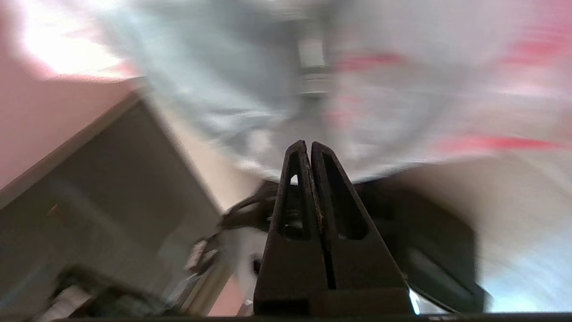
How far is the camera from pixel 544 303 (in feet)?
2.11

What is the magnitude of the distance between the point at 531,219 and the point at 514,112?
23.4 centimetres

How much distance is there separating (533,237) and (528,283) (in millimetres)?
172

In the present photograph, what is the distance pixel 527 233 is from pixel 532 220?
3.9 centimetres

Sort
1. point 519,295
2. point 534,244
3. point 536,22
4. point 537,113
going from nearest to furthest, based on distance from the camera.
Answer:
point 536,22, point 537,113, point 534,244, point 519,295

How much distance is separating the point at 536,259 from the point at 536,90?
0.39 metres

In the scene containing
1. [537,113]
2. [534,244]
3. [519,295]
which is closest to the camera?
[537,113]

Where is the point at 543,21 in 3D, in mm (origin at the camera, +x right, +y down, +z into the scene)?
(279, -154, 309)

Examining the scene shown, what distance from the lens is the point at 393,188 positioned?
1.967 feet

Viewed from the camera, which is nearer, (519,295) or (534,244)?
(534,244)

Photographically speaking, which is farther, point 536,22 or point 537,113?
point 537,113

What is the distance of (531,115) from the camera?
383 mm

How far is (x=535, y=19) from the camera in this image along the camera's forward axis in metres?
0.31

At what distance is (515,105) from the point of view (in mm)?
383

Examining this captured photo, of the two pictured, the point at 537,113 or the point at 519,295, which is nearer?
the point at 537,113

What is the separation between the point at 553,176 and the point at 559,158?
0.04 m

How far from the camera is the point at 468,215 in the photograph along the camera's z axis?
56.2 centimetres

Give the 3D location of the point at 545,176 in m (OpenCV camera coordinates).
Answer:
(0.398, 0.021, 0.435)

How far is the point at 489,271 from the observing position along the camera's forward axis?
0.65m

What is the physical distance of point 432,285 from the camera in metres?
0.37

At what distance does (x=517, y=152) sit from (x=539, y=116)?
66mm

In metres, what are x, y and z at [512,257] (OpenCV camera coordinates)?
(0.468, 0.196, 0.588)

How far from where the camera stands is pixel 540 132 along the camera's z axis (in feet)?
1.29
